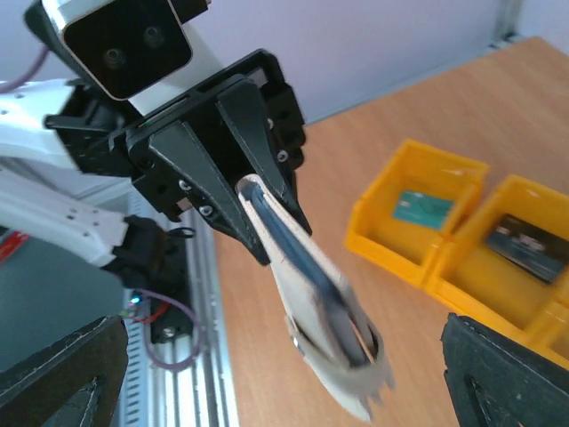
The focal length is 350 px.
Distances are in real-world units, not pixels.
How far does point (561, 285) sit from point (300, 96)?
0.55m

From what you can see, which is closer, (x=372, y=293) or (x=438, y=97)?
(x=372, y=293)

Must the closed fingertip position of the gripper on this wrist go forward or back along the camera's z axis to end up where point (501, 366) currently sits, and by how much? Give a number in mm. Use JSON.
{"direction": "back", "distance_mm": 27}

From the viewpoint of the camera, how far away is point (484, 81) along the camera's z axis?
0.64m

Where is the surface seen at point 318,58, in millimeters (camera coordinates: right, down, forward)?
(71, -297, 677)

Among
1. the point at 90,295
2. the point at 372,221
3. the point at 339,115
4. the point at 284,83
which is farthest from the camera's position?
the point at 339,115

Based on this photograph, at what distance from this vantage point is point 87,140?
0.27 meters

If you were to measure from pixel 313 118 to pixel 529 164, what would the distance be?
1.346ft

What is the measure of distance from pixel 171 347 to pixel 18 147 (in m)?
0.36

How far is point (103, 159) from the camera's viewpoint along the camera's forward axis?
28.3 centimetres

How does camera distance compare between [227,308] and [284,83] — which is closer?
[284,83]

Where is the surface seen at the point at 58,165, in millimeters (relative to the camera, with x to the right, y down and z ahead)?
(-190, -39, 295)

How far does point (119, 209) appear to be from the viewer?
745mm

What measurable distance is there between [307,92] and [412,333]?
507 millimetres

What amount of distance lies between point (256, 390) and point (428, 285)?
260 millimetres

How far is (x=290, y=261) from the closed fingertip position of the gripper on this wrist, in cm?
2.5

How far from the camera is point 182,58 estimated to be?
149mm

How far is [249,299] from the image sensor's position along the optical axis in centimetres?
53.5

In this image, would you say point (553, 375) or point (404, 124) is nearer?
point (553, 375)

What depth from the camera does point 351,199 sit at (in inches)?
22.82

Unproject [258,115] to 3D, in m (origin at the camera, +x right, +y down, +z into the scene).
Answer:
(-0.011, -0.044, 0.162)

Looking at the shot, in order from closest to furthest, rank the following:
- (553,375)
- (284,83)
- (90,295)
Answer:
(553,375), (284,83), (90,295)

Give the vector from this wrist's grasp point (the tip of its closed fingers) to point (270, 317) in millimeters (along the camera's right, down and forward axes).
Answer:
(-17, 121, 414)

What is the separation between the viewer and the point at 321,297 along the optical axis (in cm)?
10.8

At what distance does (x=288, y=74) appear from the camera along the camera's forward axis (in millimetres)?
688

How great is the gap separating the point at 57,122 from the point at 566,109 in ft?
2.28

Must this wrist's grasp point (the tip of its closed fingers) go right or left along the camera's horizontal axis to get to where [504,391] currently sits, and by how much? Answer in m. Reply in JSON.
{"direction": "right", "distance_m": 0.044}
